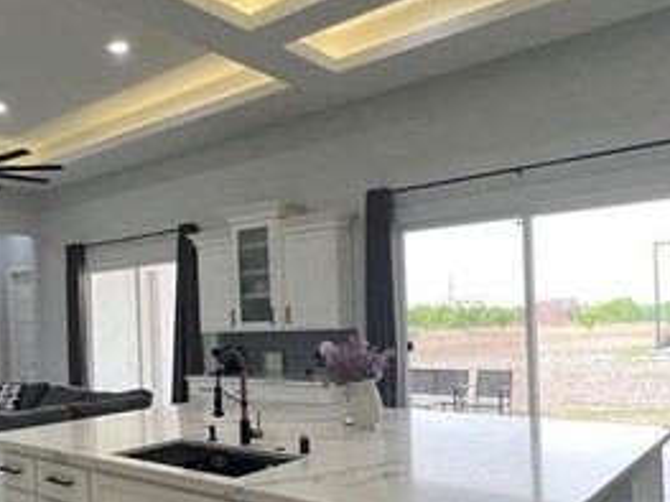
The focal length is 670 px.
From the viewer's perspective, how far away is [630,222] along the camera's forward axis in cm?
465

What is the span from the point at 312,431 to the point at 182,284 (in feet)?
13.2

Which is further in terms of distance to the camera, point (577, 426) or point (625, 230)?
point (625, 230)

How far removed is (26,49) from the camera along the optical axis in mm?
4529

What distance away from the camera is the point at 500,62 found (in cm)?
500

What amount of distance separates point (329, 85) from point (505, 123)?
1.25 metres

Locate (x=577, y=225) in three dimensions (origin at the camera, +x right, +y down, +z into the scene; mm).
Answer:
(1537, -129, 4818)

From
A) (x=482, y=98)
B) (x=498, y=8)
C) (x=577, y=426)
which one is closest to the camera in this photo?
(x=577, y=426)

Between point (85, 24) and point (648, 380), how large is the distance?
14.0ft

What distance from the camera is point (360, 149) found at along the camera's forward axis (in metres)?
5.61

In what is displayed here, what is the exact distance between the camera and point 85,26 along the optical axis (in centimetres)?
431

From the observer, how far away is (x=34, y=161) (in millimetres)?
6985

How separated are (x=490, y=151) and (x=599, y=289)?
1.18 m

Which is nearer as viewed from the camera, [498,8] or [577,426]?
[577,426]

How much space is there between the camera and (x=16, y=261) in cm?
882

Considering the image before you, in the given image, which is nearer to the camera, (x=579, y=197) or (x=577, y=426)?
(x=577, y=426)

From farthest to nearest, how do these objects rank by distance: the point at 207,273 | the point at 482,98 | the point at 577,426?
the point at 207,273
the point at 482,98
the point at 577,426

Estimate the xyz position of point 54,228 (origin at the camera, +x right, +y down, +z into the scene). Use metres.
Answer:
(-3.55, -0.27, 7.96)

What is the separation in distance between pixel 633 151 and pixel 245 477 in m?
3.50

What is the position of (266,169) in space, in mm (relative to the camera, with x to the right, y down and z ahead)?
(-686, -711, 6170)

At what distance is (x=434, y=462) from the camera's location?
2.20 meters

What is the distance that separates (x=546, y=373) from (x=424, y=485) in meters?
3.21

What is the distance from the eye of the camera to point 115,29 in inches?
174
